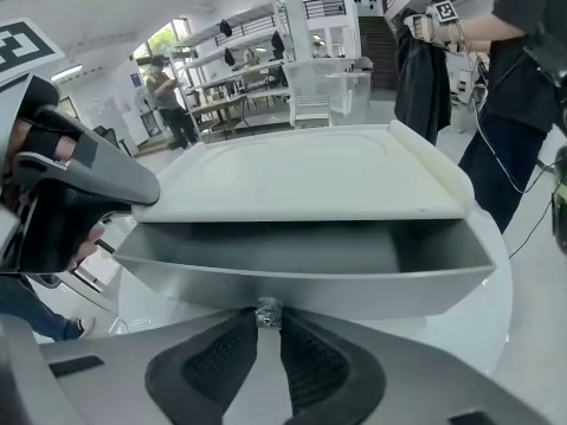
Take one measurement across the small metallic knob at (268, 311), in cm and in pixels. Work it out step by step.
Actual span ≈ 1.8 cm
Endpoints: (268, 297), (268, 327)
Apparent span = 327 - 297 = 30 px
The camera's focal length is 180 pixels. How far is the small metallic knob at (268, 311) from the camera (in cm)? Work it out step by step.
Distance = focal length * actual span / apparent span = 180 * 1.8 / 30 = 10.8 cm
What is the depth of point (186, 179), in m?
0.16
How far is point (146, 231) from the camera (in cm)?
14.7
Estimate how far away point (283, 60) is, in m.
1.99
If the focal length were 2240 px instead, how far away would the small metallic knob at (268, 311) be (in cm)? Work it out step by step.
Distance = focal length * actual span / apparent span = 2240 * 1.8 / 30 = 134.4 cm
